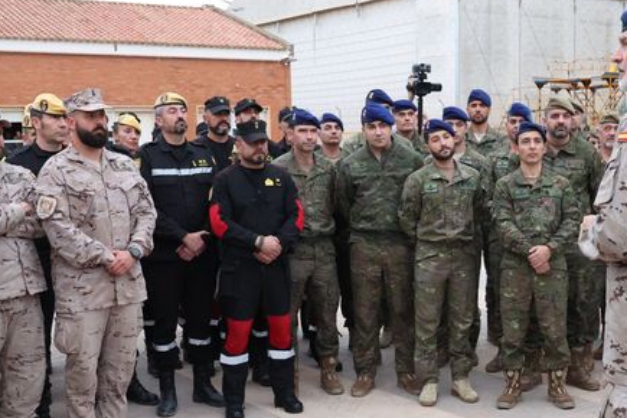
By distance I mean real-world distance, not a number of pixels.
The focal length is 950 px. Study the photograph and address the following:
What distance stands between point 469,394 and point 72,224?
298cm

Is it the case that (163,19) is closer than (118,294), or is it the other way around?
(118,294)

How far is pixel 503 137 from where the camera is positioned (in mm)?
9024

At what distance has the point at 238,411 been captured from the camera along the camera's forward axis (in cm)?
656

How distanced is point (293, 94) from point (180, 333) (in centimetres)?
2881

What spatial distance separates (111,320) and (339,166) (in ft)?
7.60

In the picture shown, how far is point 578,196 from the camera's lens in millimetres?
6926

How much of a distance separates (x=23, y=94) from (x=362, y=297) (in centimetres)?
2569

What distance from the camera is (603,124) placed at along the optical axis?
7.60m

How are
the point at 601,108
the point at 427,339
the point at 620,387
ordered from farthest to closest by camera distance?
the point at 601,108 > the point at 427,339 > the point at 620,387

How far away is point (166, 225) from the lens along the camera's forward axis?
267 inches

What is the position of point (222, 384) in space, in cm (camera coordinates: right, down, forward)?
(-67, 132, 722)

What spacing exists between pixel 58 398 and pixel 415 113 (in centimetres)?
443

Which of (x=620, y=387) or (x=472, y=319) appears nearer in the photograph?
(x=620, y=387)

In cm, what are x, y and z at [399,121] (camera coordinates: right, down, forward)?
(87, -86, 948)

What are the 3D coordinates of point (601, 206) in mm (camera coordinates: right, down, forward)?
(1039, -11, 3348)

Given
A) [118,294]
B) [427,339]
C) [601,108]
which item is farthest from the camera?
[601,108]

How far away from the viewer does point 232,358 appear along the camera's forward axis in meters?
6.60

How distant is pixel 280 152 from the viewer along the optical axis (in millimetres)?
9877

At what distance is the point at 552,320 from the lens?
6.59 meters

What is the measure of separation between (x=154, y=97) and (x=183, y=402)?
26.0 metres

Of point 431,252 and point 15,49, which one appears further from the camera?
point 15,49

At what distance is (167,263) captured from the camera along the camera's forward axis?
6.95m
